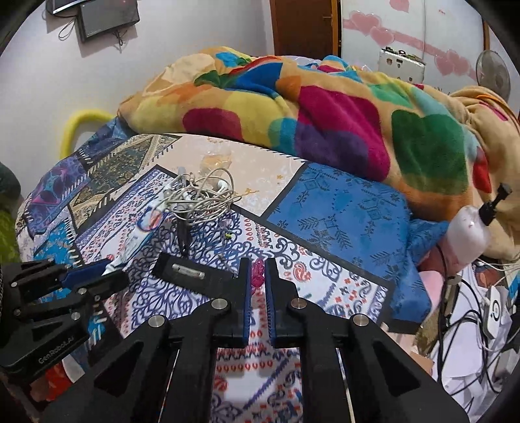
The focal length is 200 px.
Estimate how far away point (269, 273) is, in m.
0.11
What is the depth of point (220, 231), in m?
0.18
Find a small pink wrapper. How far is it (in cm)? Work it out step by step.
Position in the image: (258, 272)
Edge pixels: (257, 258), (257, 288)
Size in the image = 288 - 258 = 30 px
True size ~ 2.4 cm
Depth = focal length * true size / size in the image = 200 * 2.4 / 30 = 16.0 cm
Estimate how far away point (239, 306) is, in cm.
8.0
